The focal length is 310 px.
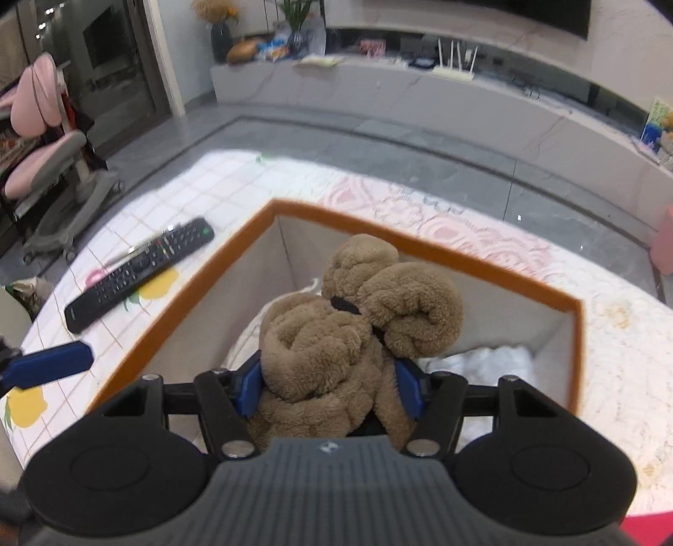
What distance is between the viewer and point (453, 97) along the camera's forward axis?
117.6cm

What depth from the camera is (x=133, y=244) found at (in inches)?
15.26

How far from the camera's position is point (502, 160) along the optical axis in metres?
1.20

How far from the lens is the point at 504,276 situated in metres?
0.17

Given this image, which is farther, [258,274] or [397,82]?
[397,82]

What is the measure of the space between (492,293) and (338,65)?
1.63 metres

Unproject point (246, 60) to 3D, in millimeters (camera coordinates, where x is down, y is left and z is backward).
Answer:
(-1450, 557, -1608)

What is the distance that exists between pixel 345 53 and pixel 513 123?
1049 mm

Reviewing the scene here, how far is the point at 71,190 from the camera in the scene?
1.23 metres

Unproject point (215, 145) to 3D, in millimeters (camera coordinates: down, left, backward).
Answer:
(-730, 611, -1456)

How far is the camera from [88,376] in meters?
0.26

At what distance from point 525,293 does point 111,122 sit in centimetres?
252.6

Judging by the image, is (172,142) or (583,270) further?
(172,142)

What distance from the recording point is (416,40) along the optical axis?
48.38 inches

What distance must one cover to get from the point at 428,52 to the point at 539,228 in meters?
1.07

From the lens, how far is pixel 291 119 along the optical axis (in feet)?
5.14

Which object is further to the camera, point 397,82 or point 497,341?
point 397,82

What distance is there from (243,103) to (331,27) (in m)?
0.81

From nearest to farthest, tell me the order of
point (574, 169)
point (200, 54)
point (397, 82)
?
point (574, 169)
point (397, 82)
point (200, 54)

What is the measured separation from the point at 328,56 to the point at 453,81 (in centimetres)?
75.2

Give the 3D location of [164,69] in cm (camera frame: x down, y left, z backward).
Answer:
(-152.5, 118.3, -160.6)

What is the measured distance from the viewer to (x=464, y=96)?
1143 mm

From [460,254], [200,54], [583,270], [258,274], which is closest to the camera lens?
[460,254]
